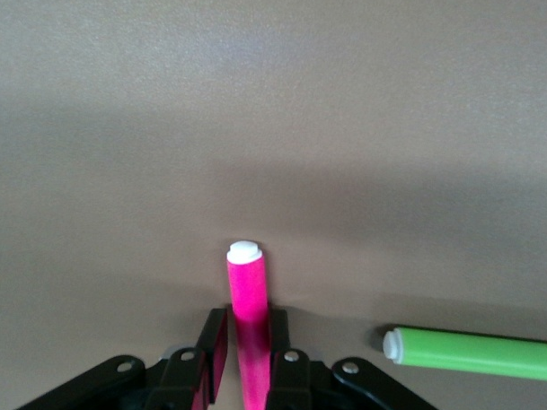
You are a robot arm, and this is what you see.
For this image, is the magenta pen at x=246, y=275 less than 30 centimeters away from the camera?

Yes.

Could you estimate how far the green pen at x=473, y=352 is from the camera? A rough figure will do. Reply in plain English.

I'd say 15 centimeters.

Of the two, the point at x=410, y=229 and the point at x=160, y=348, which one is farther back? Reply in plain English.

The point at x=160, y=348, by depth.

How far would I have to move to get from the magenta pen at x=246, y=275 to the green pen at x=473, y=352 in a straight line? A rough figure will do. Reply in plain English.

I get 10 centimeters.

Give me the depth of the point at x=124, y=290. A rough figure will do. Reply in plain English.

The camera is 17 centimeters from the point at x=124, y=290.

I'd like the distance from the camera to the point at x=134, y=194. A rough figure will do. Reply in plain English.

Estimated at 15 centimeters.

